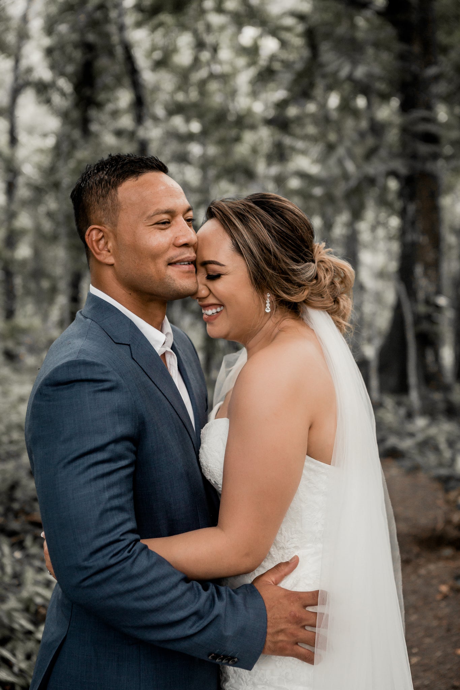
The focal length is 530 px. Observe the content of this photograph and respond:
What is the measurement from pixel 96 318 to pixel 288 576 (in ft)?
4.14

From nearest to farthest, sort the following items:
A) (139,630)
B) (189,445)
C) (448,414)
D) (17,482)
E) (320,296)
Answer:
(139,630), (189,445), (320,296), (17,482), (448,414)

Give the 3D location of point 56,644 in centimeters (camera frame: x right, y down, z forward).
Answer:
(-60, 103, 181)

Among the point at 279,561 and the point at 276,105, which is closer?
the point at 279,561

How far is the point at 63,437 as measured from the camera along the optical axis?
1.59 metres

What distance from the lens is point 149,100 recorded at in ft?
37.7

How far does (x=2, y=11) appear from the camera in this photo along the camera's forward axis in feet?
19.0

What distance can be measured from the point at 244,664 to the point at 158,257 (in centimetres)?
153

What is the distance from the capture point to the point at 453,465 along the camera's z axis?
281 inches

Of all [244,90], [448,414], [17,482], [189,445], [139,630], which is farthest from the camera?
[244,90]

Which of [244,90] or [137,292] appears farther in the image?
[244,90]

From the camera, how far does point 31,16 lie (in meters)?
13.0

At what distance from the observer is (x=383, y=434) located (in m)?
8.19

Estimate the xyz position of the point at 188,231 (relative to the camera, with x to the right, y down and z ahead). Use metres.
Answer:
(-0.18, -0.49, 2.26)

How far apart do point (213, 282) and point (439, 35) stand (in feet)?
38.4

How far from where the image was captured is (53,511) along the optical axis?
1.57m

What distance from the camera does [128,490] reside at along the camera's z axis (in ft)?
5.39

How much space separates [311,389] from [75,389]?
88 centimetres

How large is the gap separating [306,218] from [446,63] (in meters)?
10.5

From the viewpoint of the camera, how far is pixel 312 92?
9.59 meters

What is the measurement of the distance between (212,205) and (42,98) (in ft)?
32.6

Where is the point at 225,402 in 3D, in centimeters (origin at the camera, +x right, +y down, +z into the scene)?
(-2, 28, 254)

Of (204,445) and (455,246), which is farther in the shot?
(455,246)
